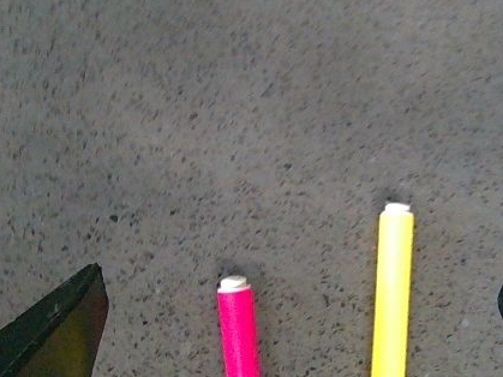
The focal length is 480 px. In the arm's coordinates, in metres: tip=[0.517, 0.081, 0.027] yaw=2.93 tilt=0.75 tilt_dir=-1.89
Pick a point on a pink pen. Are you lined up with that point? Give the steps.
Pink pen: at (235, 293)
Going straight down, the gripper lands at: (248, 280)
Gap right in the image ≈ -0.006 m
Gap up in the image ≈ -0.005 m
Image right, in the arm's axes = (cos(yaw), sin(yaw)) = (cos(2.93), sin(2.93)) = (-0.978, 0.210)
Image up, in the arm's axes = (-sin(yaw), cos(yaw)) = (-0.210, -0.978)
Move = gap right * image right + gap up * image up = -0.006 * (-0.978, 0.210) + (-0.005) * (-0.210, -0.978) = (0.007, 0.004) m
New position = tip + move = (0.517, 0.081) + (0.007, 0.004) = (0.524, 0.085) m
Distance to move = sqrt(0.007^2 + 0.004^2) = 0.008 m
Lined up (within 0.02 m)? 0.008 < 0.02, so yes
